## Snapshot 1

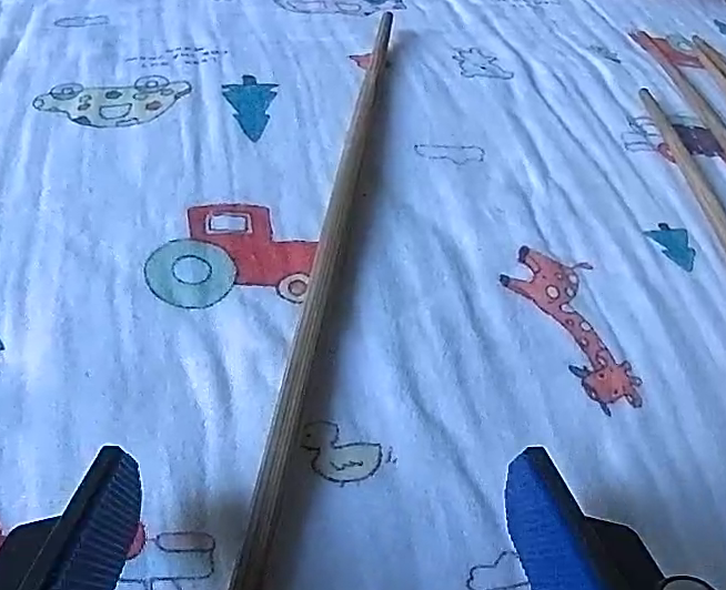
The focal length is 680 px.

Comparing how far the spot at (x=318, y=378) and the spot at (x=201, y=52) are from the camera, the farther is the spot at (x=201, y=52).
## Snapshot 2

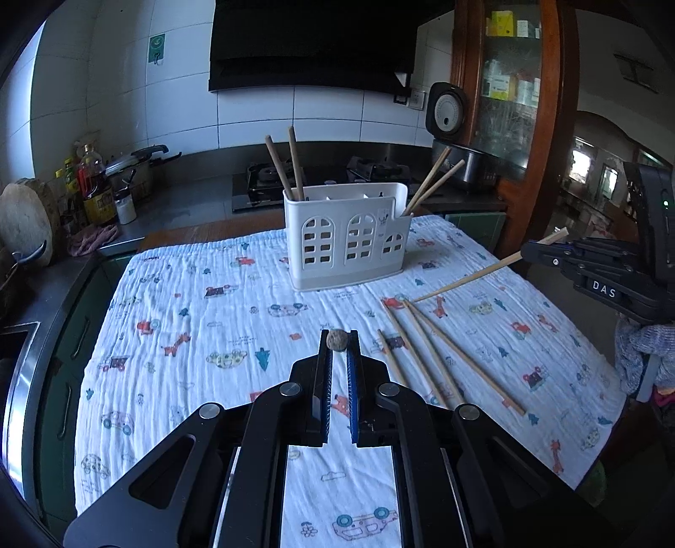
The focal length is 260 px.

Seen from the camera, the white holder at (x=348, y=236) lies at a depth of 0.360 m.
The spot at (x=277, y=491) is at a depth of 0.044 m.
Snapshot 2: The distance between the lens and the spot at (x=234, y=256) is 0.460 m.
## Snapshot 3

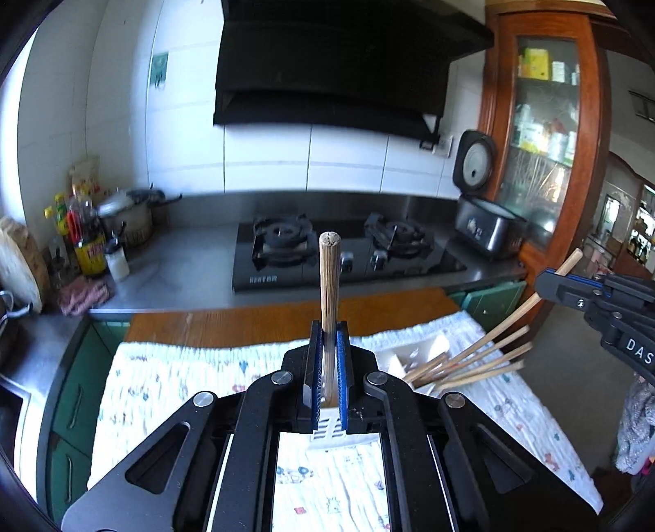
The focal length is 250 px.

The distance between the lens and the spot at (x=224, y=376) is 0.364 m.
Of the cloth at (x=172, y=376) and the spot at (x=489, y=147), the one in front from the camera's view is the cloth at (x=172, y=376).
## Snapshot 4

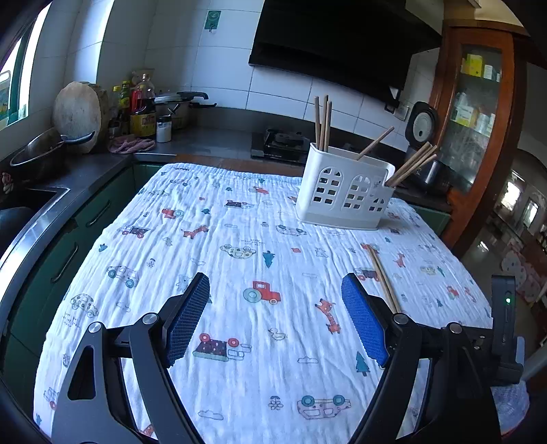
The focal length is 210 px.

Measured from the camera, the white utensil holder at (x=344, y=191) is 0.371 m away.
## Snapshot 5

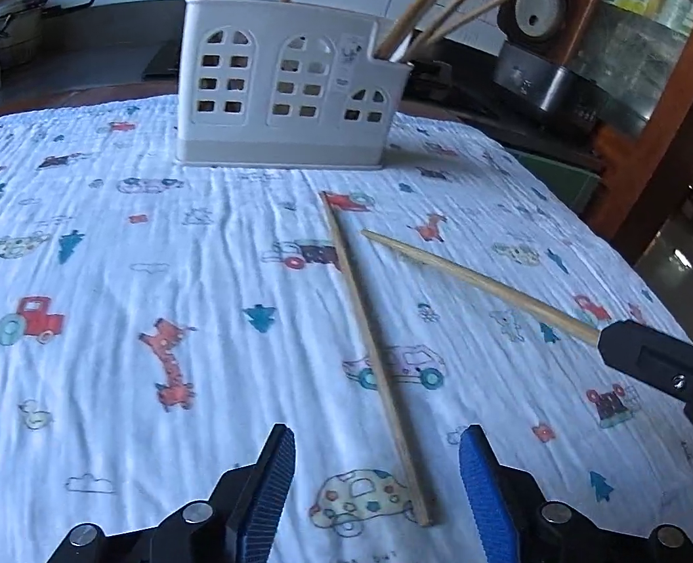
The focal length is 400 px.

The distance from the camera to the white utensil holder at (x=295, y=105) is 0.308 m.
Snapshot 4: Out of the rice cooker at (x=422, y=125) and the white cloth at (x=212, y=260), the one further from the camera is the rice cooker.
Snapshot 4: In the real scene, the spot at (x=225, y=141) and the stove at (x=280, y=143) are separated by 0.241 m, point to point.
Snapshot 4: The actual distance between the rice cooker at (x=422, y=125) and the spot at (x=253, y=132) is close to 1.035 m.
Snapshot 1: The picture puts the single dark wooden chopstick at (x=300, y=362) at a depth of 0.152 m.
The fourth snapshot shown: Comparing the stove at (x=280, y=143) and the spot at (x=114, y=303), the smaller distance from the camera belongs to the spot at (x=114, y=303).
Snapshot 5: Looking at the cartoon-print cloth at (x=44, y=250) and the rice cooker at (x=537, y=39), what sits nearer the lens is the cartoon-print cloth.
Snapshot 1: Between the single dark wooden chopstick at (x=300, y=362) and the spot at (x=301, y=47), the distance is 0.135 m.
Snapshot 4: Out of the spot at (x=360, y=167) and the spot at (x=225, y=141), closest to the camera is the spot at (x=360, y=167).
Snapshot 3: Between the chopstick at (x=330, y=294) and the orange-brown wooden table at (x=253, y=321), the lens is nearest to the chopstick.
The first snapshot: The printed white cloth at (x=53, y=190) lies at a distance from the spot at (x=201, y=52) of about 0.082 m.
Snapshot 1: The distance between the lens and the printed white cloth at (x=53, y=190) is 0.177 m.
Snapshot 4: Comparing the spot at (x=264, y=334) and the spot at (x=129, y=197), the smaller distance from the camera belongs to the spot at (x=264, y=334).
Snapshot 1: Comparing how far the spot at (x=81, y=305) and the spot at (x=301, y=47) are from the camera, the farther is the spot at (x=301, y=47).
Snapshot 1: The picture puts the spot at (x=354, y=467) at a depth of 0.139 m.
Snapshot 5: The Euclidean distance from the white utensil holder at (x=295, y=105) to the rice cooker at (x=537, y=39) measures 1.114 m.
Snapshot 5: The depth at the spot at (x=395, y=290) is 0.240 m.
